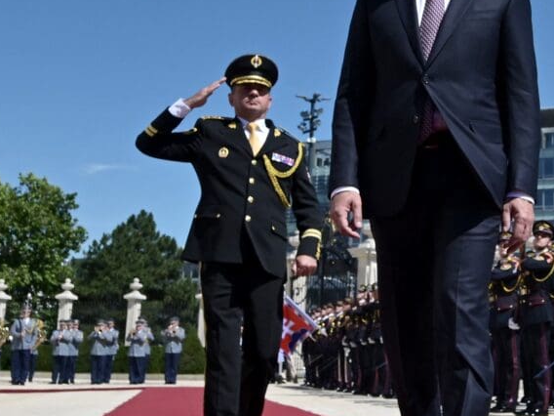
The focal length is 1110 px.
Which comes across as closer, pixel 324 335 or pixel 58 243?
pixel 324 335

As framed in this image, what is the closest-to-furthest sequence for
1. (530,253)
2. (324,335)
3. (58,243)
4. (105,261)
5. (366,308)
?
1. (530,253)
2. (366,308)
3. (324,335)
4. (58,243)
5. (105,261)

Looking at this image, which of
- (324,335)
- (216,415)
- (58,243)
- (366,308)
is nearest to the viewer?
(216,415)

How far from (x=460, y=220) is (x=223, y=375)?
254 centimetres

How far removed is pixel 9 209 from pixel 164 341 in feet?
77.8

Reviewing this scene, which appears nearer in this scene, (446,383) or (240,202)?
(446,383)

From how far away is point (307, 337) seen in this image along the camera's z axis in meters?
34.4

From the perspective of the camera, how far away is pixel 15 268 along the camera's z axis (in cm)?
6031

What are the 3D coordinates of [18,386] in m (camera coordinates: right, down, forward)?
(-6.43, 4.45, 29.31)

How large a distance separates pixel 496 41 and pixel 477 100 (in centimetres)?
22

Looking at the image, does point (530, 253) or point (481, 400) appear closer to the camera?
point (481, 400)

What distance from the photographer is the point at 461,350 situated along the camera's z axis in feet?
10.9

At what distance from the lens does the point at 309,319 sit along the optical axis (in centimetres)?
2563

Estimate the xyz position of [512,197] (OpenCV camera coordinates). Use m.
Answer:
(0.74, -0.03, 3.43)

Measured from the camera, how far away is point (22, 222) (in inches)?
2404

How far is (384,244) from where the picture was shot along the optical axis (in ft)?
11.8

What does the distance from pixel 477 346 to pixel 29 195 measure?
60.5 m

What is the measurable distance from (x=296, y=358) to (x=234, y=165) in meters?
39.9

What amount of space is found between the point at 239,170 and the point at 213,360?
995mm

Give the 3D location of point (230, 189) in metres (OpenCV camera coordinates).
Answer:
(-0.23, -0.10, 5.86)

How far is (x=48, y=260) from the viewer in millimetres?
61004

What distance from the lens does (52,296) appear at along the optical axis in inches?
2410

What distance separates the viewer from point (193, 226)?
231 inches
